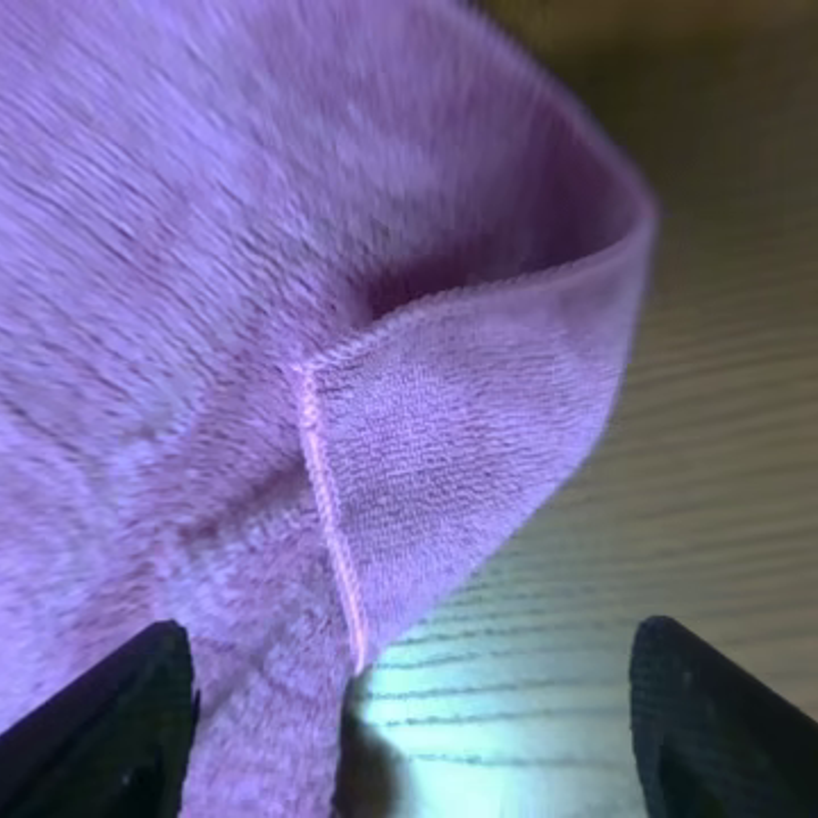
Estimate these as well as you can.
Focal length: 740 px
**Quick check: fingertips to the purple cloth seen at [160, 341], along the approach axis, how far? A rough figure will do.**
Roughly 11 cm ahead of the tips.

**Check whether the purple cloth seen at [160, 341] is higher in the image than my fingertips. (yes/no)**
Yes.

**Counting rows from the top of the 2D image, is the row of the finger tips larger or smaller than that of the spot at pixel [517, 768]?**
The row number is smaller for the finger tips.

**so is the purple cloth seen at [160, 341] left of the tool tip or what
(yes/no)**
Yes

